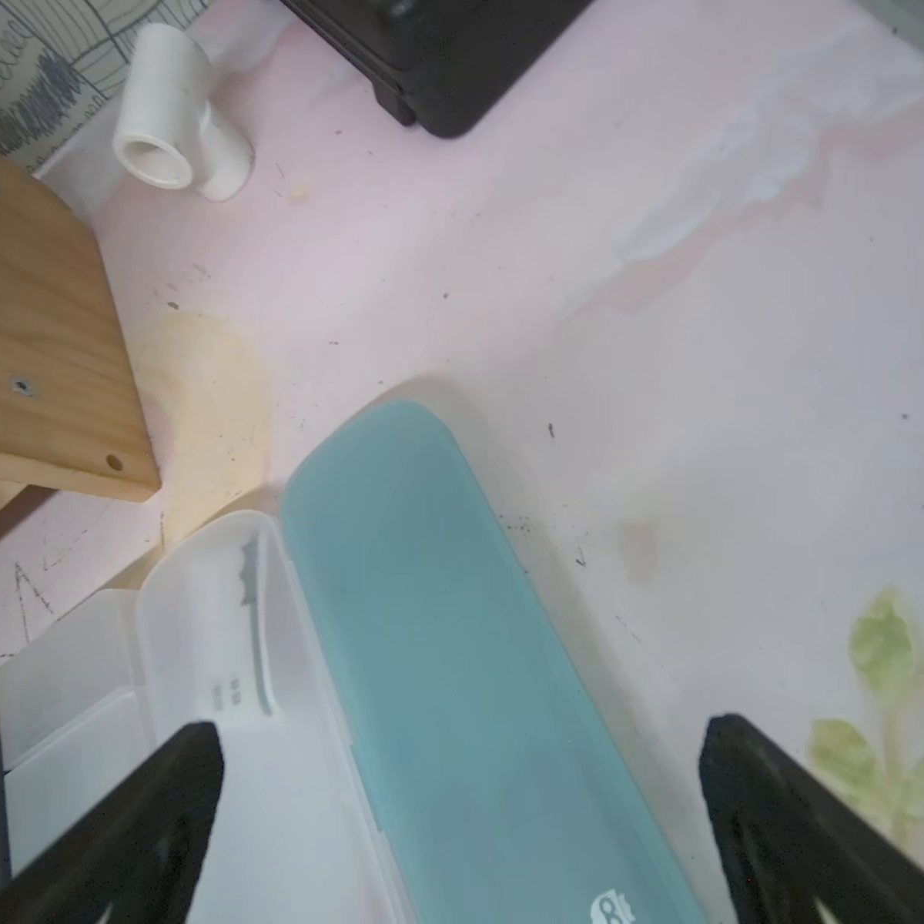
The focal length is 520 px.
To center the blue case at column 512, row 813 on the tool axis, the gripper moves 1.6 cm right and 7.0 cm down.
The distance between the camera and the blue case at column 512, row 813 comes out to 15.3 cm.
